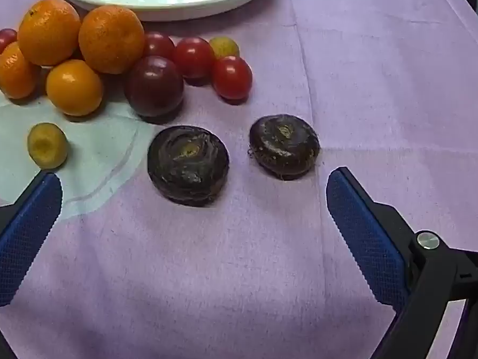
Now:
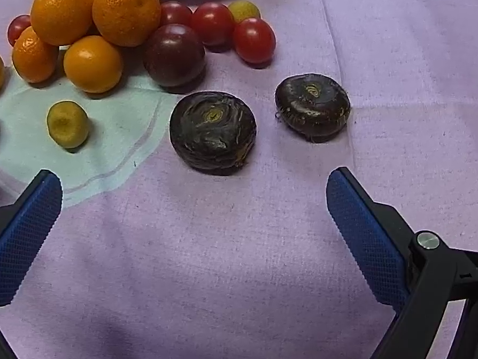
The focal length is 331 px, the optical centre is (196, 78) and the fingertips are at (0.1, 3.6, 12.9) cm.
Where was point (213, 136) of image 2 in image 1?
[189, 170]
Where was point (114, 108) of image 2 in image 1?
[92, 134]
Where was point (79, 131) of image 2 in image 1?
[59, 153]
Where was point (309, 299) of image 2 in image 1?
[273, 325]
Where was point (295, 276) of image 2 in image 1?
[261, 303]
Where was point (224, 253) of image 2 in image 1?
[195, 280]
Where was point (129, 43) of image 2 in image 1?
[112, 71]
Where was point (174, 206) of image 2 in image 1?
[148, 233]
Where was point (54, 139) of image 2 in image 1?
[34, 159]
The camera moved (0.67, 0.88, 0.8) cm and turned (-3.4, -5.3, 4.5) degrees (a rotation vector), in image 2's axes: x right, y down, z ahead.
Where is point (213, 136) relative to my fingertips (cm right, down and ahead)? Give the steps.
Match in image 1: (189, 170)
Lens distortion: small
Corrected for the turn = (189, 170) rotated by (3.4, 5.3, -4.5) degrees = (226, 148)
Disparity in x = 226 - 213 = 13 px
Pixels from centre = 226 - 196 = 30 px
Depth = (focal length * move right - pixels from centre * move ahead) / disparity = (331 * 0.67 - 30 * 0.8) / 13 = (221.77 - 24) / 13 = 197.77 / 13 = 15.2 cm
Right of the camera = (x - centre x) * depth / focal length = (213 - 196) * 15.2 / 331 = 0.8 cm
Down from the camera = (y - centre y) * depth / focal length = (136 - 78) * 15.2 / 331 = 2.7 cm
From the fingertips = (right, down, depth) - fingertips = (0.8, 2.7, 15.2) - (0.1, 3.6, 12.9) = (0.7, -0.9, 2.3) cm
Between the fingers? no
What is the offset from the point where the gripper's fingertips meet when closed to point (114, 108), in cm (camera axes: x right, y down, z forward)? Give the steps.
Match in image 1: (92, 134)
Lens distortion: too large to triangulate
Estimated depth: about 20.3 cm
Right of the camera: about -5.2 cm
Down from the camera: about 1.9 cm
From the fingertips = (right, down, depth) - fingertips = (-5.2, 1.9, 20.3) - (0.1, 3.6, 12.9) = (-5.3, -1.7, 7.4) cm
Between the fingers? no
